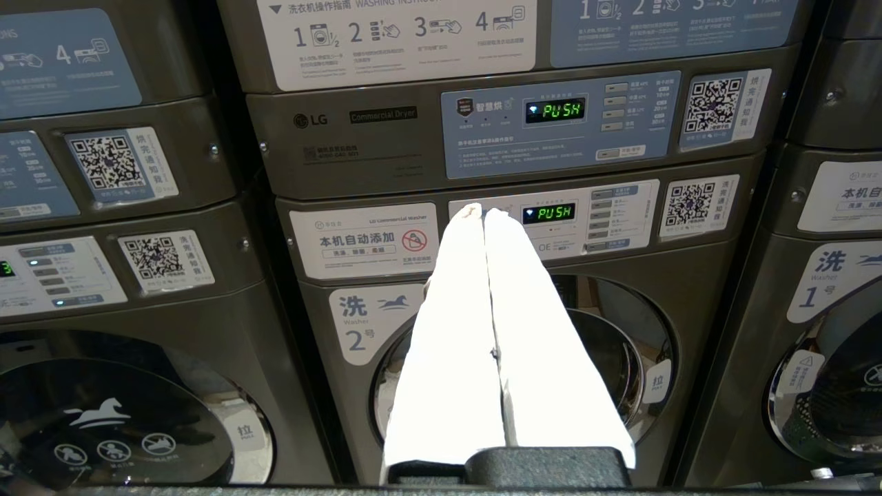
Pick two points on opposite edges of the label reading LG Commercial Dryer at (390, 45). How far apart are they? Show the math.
Physical size ≈ 28.6 cm
Opposite edges: (267, 45), (535, 45)
Apparent size = 535 − 267 = 268 px
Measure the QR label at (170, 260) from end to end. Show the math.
Physical size ≈ 9.7 cm
Opposite edges: (130, 265), (205, 257)
Apparent size = √((205 − 130)² + (265 − 257)²) = 75 px
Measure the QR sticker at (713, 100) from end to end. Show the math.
Physical size ≈ 6.3 cm
Opposite edges: (712, 80), (716, 130)
Apparent size = √((716 − 712)² + (130 − 80)²) = 50 px
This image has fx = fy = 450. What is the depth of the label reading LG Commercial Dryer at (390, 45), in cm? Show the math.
Depth = focal length × physical size ÷ apparent size = 450 × 28.6 ÷ 268 = 48.0 cm
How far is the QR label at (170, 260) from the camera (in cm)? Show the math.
Depth = focal length × physical size ÷ apparent size = 450 × 9.7 ÷ 75 = 58.2 cm
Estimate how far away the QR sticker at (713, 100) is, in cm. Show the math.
Depth = focal length × physical size ÷ apparent size = 450 × 6.3 ÷ 50 = 56.7 cm
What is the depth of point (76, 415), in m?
0.742
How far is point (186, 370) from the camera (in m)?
0.705
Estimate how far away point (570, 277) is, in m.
0.665
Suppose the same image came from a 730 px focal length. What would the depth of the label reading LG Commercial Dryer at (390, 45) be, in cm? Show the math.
Depth = focal length × physical size ÷ apparent size = 730 × 28.6 ÷ 268 = 77.9 cm
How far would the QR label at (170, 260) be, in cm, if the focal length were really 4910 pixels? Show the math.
Depth = focal length × physical size ÷ apparent size = 4910 × 9.7 ÷ 75 = 635.0 cm
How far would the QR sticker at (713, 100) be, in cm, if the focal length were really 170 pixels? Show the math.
Depth = focal length × physical size ÷ apparent size = 170 × 6.3 ÷ 50 = 21.4 cm
